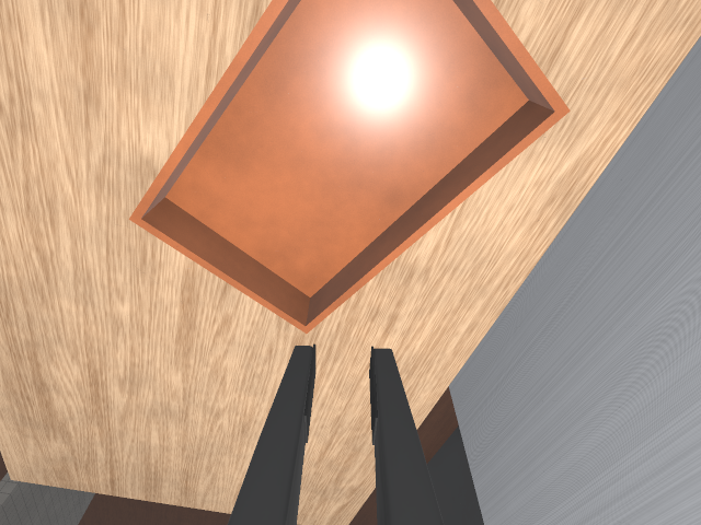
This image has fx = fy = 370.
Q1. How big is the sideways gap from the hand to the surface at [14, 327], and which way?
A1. 0.356 meters to the left.

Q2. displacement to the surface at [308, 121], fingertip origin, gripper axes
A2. 0.030 meters to the left, then 0.038 meters up, then 0.196 meters forward.

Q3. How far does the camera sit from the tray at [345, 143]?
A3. 0.277 meters.

